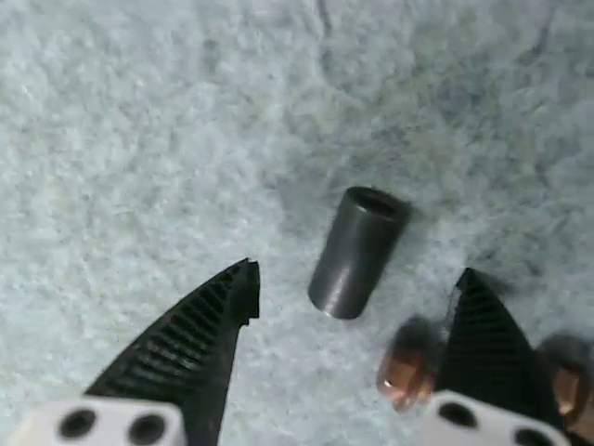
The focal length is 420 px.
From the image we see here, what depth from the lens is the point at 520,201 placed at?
4.13 inches

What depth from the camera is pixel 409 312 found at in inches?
5.15

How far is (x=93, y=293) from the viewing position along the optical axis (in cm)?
19.4

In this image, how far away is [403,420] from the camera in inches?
5.86

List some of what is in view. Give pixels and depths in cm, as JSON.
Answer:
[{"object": "bolt", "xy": [403, 376], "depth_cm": 12.9}]

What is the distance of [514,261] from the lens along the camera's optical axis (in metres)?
0.111

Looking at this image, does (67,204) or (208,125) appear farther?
(67,204)

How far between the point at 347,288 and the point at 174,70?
86 mm

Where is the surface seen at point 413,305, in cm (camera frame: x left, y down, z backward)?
(-3.8, 2.7, -12.9)

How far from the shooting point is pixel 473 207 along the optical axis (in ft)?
0.361

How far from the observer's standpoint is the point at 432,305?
127 mm

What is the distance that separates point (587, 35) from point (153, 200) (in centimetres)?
13.7

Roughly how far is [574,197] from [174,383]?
0.327 feet

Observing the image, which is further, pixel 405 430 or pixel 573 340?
pixel 405 430

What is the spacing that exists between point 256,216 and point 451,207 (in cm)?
6.0

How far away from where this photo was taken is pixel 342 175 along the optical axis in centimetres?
12.1

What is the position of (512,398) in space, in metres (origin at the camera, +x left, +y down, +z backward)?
(-0.044, 0.036, -0.084)

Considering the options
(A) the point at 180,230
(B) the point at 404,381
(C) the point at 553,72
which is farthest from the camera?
(A) the point at 180,230
